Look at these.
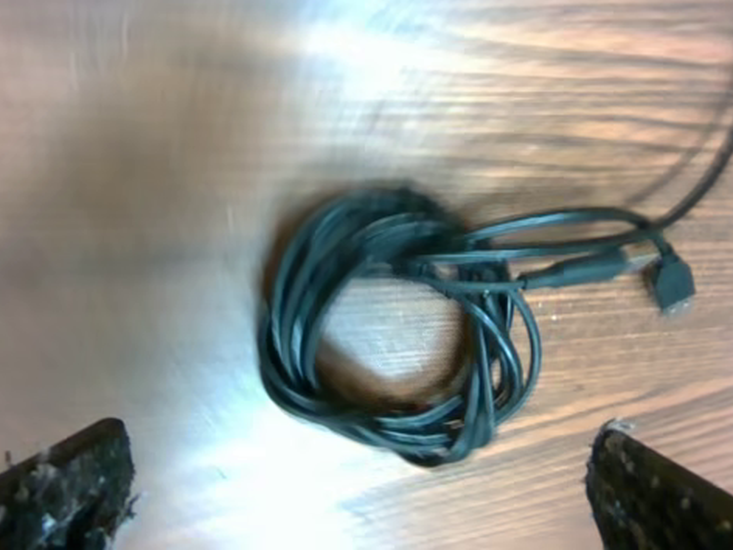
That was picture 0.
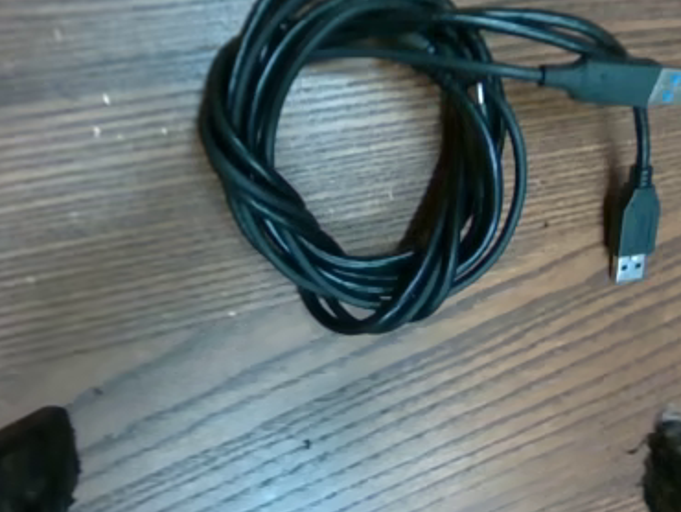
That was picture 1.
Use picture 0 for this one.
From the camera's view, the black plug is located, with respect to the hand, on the right.
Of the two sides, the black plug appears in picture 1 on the right.
